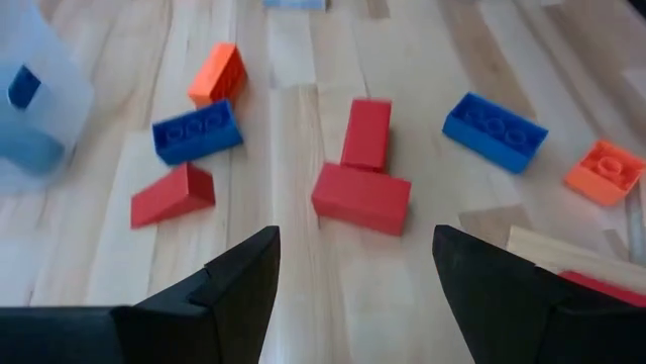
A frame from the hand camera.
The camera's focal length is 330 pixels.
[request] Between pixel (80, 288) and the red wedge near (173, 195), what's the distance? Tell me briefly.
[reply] Looks like 8.9 cm.
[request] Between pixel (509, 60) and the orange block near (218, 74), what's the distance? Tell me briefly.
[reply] Looks like 26.2 cm.
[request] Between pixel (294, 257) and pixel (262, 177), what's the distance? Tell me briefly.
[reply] Looks like 7.0 cm.
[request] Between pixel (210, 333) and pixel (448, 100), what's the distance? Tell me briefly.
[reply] Looks like 27.5 cm.
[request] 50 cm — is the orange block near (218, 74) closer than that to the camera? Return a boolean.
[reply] true
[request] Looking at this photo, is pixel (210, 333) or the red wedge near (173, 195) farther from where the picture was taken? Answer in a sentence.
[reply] The red wedge near (173, 195) is deeper.
